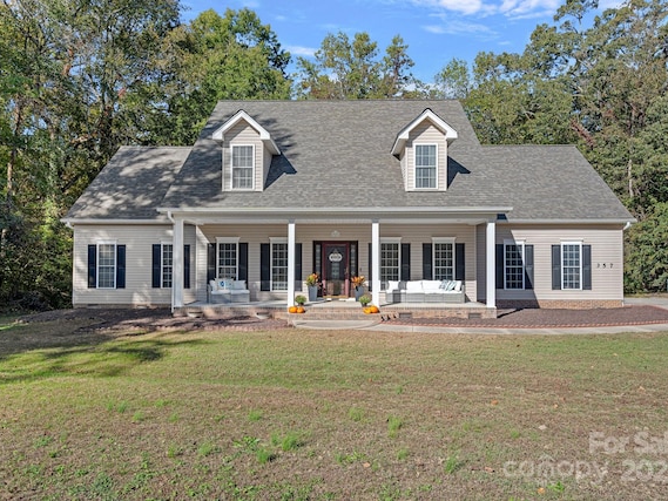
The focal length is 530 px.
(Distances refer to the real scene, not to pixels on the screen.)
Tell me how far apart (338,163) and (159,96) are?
555 inches

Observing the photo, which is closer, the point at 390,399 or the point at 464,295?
the point at 390,399

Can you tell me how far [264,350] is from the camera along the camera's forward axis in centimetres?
1078

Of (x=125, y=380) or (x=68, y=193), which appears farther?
(x=68, y=193)

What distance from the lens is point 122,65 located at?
2620 cm

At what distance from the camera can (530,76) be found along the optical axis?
36.7 metres

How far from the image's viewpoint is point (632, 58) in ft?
118

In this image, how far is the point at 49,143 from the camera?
23.7 m

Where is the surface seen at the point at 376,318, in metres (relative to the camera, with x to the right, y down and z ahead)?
(1.23, 1.97, 15.22)

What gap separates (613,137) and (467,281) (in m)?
18.4

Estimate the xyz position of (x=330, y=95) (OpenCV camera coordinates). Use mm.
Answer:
(-274, -12187, 41313)

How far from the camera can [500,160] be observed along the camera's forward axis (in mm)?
22039

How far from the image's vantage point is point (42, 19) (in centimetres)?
2406

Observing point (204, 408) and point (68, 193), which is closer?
point (204, 408)

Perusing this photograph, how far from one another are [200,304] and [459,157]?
33.3 feet

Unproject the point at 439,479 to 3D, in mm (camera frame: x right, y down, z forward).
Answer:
(932, 2019, 4632)

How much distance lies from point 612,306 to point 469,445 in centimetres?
1586

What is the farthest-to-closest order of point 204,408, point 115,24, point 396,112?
point 115,24 → point 396,112 → point 204,408

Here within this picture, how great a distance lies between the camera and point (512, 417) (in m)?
6.33

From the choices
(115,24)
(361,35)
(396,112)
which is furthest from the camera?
(361,35)

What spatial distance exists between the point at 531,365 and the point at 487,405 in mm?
2907

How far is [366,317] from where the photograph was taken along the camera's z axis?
1528cm

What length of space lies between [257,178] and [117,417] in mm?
11758
